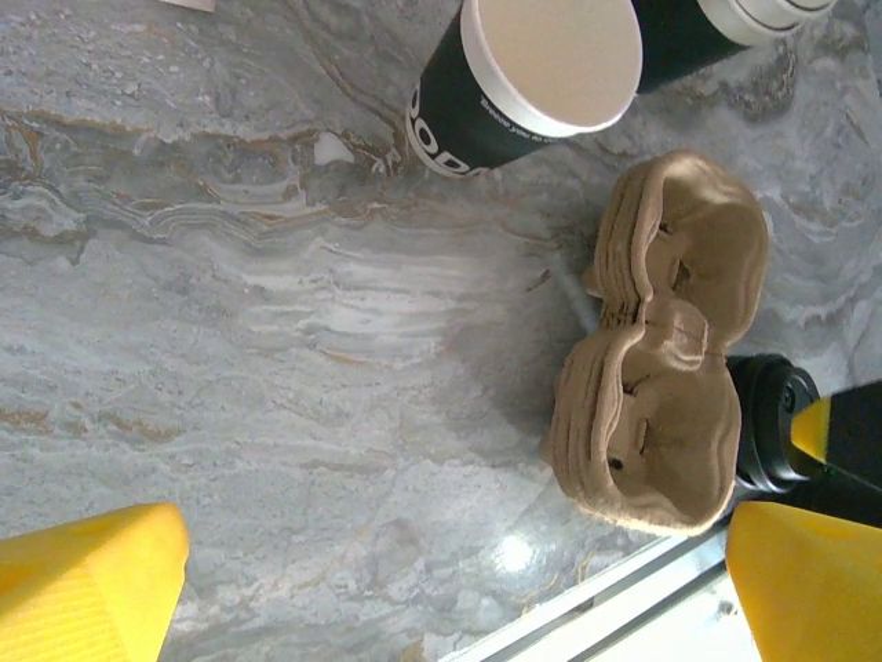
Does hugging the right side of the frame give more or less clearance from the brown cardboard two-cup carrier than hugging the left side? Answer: less
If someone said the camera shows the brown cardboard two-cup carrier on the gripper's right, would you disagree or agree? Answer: agree
